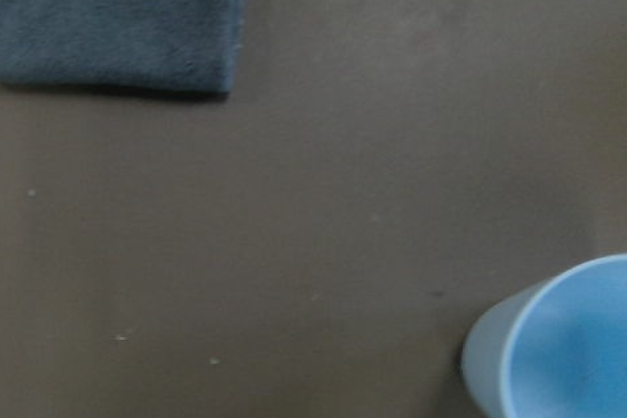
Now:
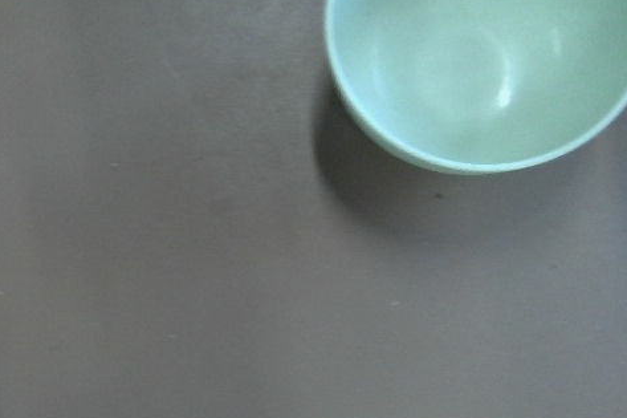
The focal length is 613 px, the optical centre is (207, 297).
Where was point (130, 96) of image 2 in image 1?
[575, 3]
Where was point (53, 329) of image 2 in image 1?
[439, 267]
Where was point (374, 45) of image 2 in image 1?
out of view
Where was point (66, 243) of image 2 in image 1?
[470, 167]
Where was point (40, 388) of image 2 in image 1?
[413, 332]
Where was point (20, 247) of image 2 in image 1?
[411, 164]
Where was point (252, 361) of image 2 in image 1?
out of view
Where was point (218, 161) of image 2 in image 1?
out of view
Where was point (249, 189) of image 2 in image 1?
out of view
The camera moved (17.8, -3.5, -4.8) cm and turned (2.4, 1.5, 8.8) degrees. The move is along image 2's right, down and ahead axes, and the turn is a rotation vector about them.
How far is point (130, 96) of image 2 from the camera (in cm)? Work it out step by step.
Same point in image 1: (575, 3)
Lens distortion: small
With the camera's turn undone = (575, 3) rotated by (-2.4, -1.5, -8.8) degrees = (501, -12)
Disparity in x = 501 − 130 = 371 px
Pixels from centre = 501 − 207 = 294 px
Depth = (focal length × move right − pixels from centre × move ahead) ÷ disparity = (613 × 17.8 − 294 × (-4.8)) ÷ 371 = (10911.4 − (-1411.2)) ÷ 371 = 12322.6 ÷ 371 = 33.2 cm
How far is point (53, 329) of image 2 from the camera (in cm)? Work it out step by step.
Same point in image 1: (439, 267)
Lens distortion: small
With the camera's turn undone = (439, 267) rotated by (-2.4, -1.5, -8.8) degrees = (415, 259)
Disparity in x = 415 − 53 = 362 px
Pixels from centre = 415 − 207 = 208 px
Depth = (focal length × move right − pixels from centre × move ahead) ÷ disparity = (613 × 17.8 − 208 × (-4.8)) ÷ 362 = (10911.4 − (-998.4)) ÷ 362 = 11909.8 ÷ 362 = 32.9 cm
